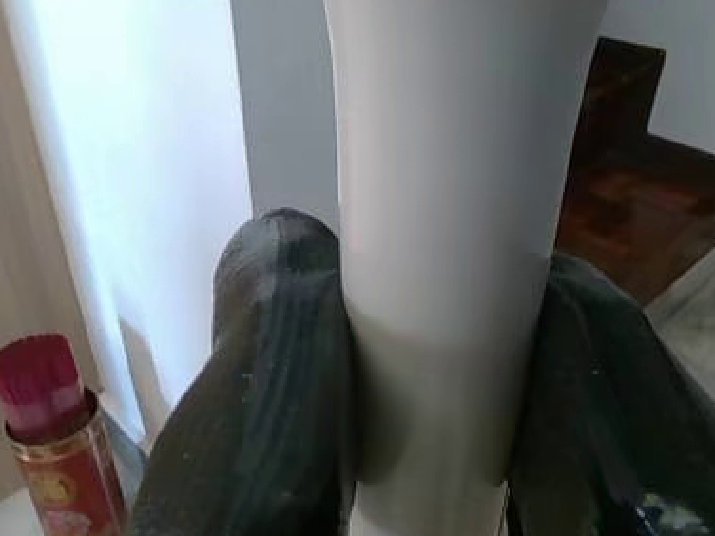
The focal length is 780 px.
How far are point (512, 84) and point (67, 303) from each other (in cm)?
105.8

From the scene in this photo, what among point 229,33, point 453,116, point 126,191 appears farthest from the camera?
point 126,191

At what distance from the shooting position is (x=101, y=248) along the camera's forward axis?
0.894 metres

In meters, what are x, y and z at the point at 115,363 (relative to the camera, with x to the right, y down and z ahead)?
(-0.317, 0.124, 1.032)

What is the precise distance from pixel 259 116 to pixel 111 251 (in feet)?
1.266

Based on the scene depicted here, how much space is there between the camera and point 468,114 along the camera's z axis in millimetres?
62

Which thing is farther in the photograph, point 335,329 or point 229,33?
point 229,33

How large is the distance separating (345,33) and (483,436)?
0.045 meters

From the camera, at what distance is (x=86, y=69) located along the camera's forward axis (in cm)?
73.7

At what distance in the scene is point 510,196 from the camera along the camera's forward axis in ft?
0.222

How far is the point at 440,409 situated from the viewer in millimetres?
80

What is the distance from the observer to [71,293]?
1.036 m

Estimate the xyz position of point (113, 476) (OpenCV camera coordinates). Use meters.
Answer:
(-0.294, 0.249, 0.955)

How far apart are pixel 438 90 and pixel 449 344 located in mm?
25

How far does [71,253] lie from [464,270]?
99.4 cm

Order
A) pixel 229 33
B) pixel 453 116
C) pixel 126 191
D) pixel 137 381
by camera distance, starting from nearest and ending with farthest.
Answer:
pixel 453 116 < pixel 229 33 < pixel 126 191 < pixel 137 381

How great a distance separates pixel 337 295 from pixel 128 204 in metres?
0.747

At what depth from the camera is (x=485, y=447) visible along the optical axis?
0.279 feet

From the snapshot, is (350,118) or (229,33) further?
(229,33)

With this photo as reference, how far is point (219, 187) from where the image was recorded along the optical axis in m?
0.609

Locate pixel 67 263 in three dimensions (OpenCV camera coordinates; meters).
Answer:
(-0.377, -0.008, 1.015)

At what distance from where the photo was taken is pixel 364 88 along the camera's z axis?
2.56 inches
